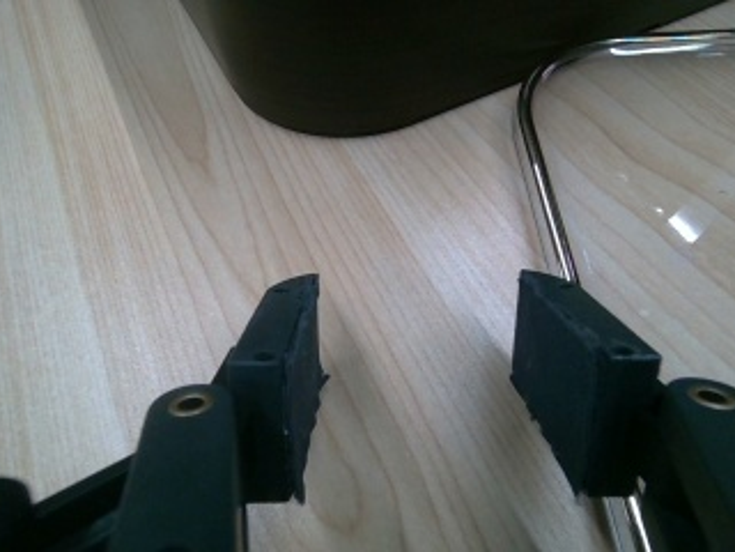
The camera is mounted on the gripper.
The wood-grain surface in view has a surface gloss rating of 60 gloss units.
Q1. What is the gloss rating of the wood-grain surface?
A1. The wood-grain surface has a gloss rating of 60 gloss units.

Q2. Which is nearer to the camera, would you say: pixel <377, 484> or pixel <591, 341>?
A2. Pixel <591, 341>

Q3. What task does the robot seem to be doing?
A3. The task isn't clear, as the open gripper is just hovering over a wood-grain surface near a dark object and a shiny rim.

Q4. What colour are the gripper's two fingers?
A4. The gripper's fingers are black.

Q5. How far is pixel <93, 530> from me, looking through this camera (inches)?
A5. 2.3 inches

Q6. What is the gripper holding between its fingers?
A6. Nothing, it's empty.

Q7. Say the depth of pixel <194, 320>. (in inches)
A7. 4.6 inches

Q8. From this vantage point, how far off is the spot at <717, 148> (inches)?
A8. 5.5 inches

